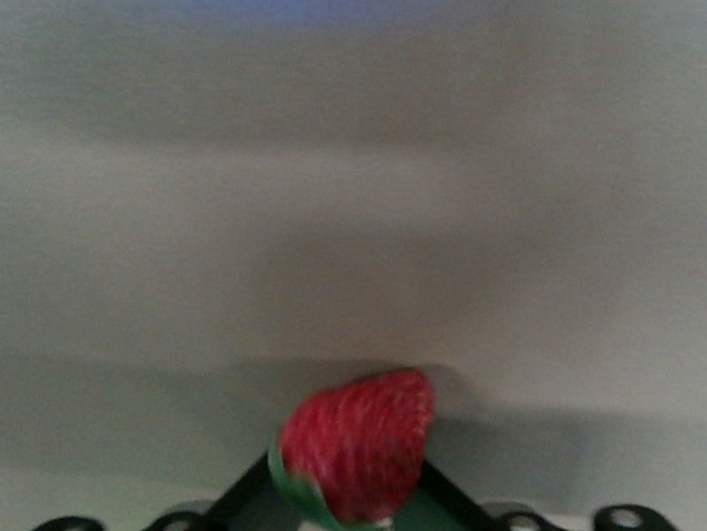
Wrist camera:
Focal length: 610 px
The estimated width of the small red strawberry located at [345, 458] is 0.037 metres.
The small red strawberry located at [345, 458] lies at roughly 0.119 metres from the camera.
